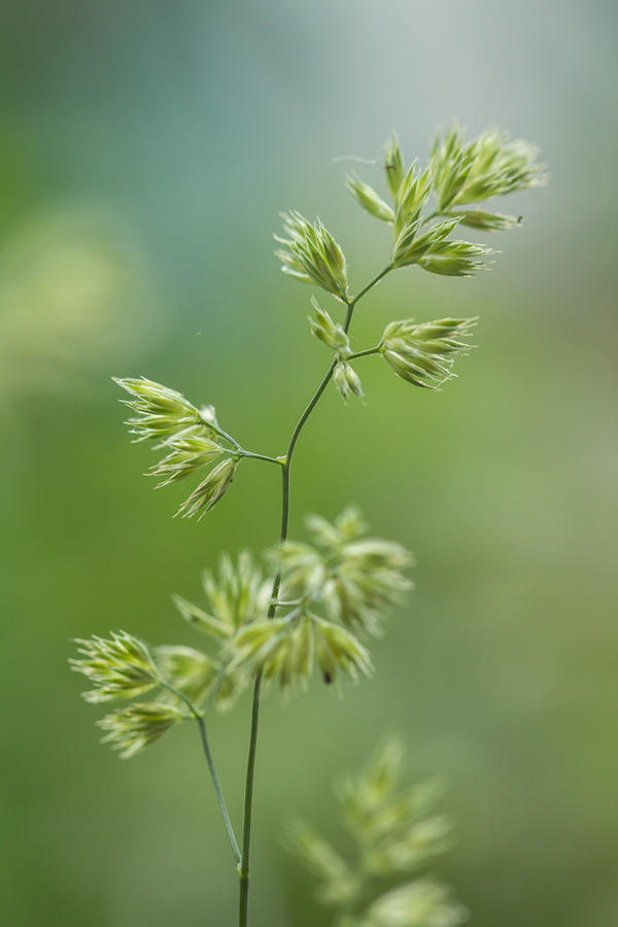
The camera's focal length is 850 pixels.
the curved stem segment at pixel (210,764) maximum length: 2.7 centimetres
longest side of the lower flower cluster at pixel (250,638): 4.1 centimetres
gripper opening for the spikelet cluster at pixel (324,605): 2.0 centimetres
